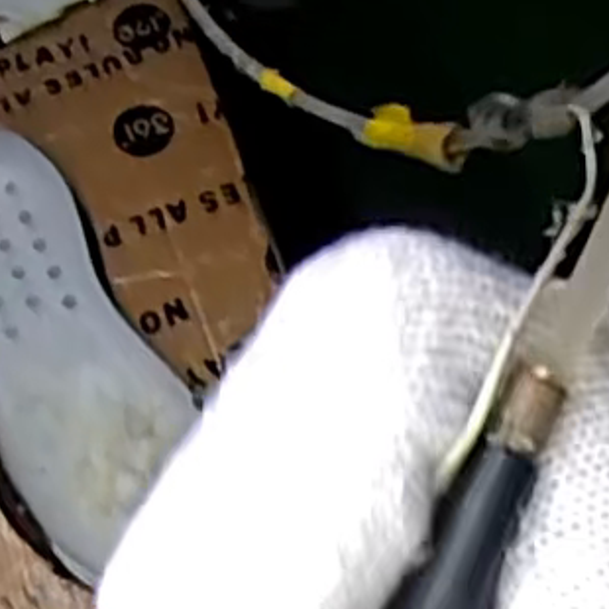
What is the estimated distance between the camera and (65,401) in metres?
0.582

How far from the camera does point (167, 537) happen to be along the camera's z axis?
0.191 metres

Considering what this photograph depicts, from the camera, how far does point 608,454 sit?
173mm

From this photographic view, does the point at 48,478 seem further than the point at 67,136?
No

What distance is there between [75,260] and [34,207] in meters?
0.035

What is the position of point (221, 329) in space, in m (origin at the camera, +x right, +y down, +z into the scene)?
(-0.042, 0.012, 0.622)

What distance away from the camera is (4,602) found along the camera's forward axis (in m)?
0.571

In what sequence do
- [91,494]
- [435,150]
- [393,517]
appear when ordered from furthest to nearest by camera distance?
[91,494] > [435,150] > [393,517]

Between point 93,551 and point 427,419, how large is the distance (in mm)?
417

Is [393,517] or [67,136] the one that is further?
[67,136]

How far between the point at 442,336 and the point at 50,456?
43.4 centimetres

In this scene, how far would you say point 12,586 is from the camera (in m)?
0.573

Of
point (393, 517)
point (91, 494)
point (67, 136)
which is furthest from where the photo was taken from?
point (67, 136)

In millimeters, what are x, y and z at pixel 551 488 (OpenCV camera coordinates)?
(34, 25, 172)

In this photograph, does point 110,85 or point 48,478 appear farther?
point 110,85

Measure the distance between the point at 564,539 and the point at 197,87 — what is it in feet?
1.741

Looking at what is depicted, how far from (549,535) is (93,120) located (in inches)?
20.71

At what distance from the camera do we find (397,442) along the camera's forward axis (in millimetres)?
159

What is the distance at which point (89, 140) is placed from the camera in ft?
2.136

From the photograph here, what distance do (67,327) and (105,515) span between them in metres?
0.094

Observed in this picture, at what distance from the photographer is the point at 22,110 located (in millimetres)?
657

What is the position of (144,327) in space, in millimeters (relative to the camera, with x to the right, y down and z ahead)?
(-81, 11, 622)

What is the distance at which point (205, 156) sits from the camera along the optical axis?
0.653 m
